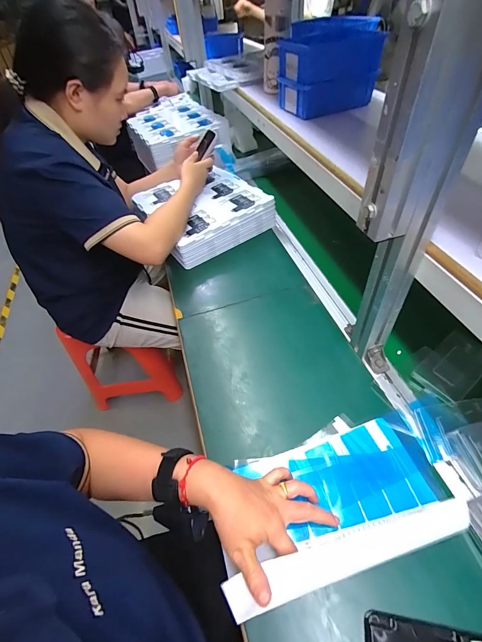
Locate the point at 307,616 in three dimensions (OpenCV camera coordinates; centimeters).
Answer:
(7.3, 32.5, 33.2)

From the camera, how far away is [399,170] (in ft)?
0.927

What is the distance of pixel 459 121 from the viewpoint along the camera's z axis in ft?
0.869

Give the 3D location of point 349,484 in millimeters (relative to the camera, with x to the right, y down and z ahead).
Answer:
(146, 221, 408)

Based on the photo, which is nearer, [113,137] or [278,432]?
[278,432]

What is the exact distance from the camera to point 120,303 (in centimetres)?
82.0

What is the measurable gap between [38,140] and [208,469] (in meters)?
0.658

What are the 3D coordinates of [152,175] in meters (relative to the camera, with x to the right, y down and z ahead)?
(-0.265, -0.436, 0.909)

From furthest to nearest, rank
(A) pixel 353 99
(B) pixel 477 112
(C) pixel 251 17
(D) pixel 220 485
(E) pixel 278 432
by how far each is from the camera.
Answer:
(C) pixel 251 17 → (A) pixel 353 99 → (E) pixel 278 432 → (D) pixel 220 485 → (B) pixel 477 112

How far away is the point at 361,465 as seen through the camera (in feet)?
1.375

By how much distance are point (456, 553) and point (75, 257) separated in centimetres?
81.4

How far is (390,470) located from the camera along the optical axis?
41.0 centimetres

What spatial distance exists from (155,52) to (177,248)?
198.2 cm

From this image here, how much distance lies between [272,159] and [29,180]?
0.680m

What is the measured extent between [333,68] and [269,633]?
0.895 metres

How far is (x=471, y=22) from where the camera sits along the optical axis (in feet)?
0.704

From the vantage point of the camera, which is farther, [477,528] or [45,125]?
[45,125]

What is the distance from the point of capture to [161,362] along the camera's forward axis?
124.4cm

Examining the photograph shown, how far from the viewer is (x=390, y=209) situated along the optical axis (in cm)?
31.5

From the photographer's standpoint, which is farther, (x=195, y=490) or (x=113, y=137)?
(x=113, y=137)

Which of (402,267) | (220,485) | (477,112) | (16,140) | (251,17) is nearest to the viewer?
(477,112)

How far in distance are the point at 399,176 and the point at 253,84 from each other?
0.798 m

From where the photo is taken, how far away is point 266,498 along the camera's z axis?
0.359m
